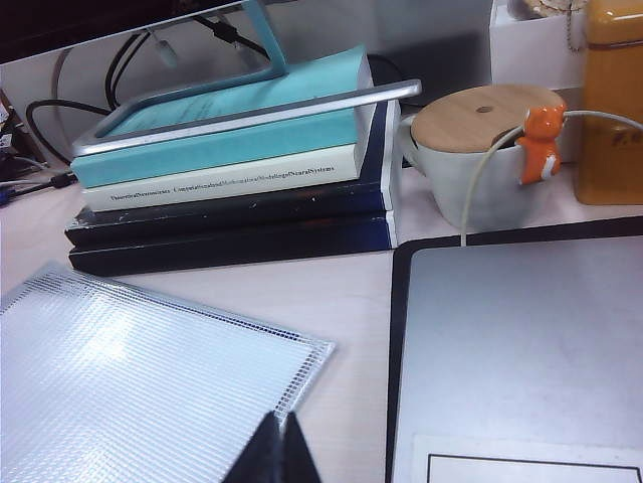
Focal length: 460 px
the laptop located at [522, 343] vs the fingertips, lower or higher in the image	Higher
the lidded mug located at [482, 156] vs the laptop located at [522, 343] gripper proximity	The laptop
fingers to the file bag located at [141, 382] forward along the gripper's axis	139 mm
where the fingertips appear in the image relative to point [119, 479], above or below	Above
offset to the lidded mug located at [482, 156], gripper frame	105 mm right, 27 mm down and 221 mm forward
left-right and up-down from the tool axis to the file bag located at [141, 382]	114 mm left and 151 mm down
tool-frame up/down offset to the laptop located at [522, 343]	77 mm down
